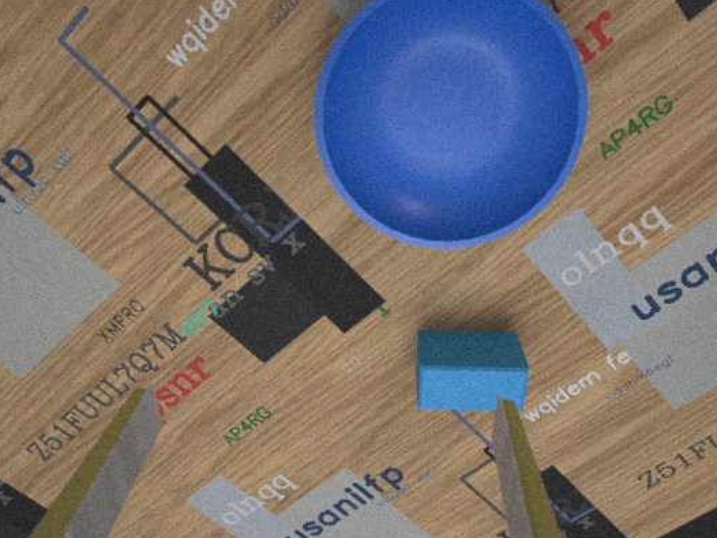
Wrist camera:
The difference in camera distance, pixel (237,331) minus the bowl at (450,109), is 5.3 cm.
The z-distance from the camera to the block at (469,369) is 22.8 cm.
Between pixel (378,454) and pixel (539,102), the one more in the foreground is pixel (539,102).
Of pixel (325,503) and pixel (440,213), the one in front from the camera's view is pixel (440,213).
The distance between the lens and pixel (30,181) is 23.6 cm.
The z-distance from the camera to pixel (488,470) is 28.9 cm.
